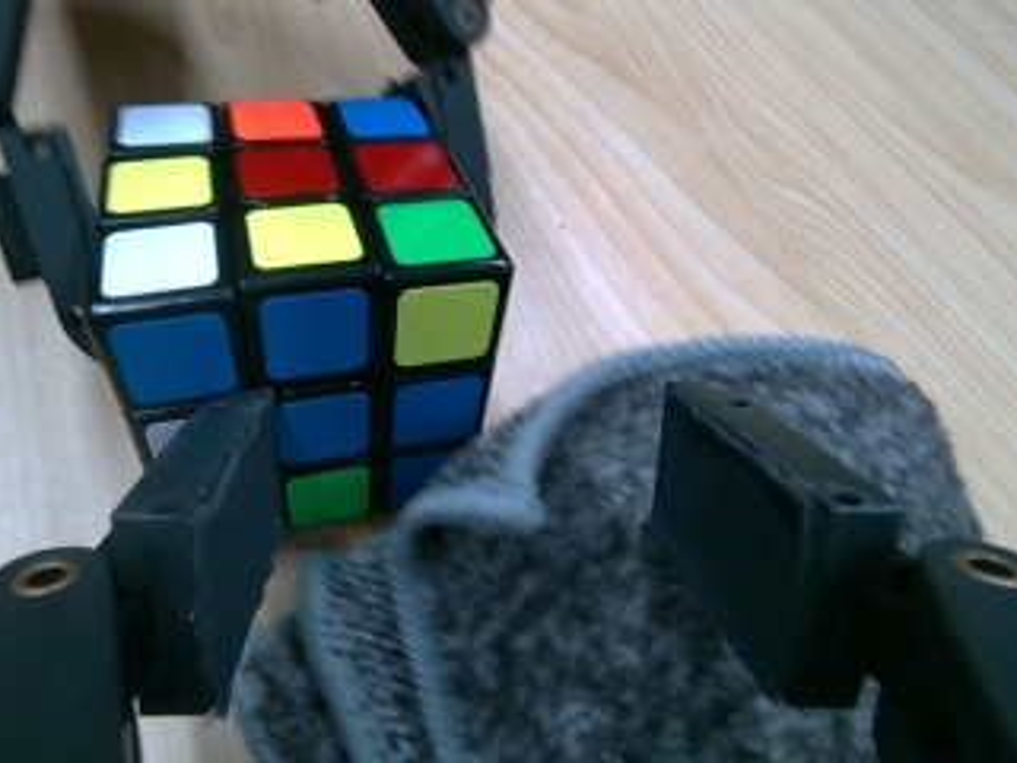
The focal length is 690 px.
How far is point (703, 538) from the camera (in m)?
0.086
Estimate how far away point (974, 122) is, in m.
0.252
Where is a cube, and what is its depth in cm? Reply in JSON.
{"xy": [309, 271], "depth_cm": 8.0}
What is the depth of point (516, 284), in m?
0.183
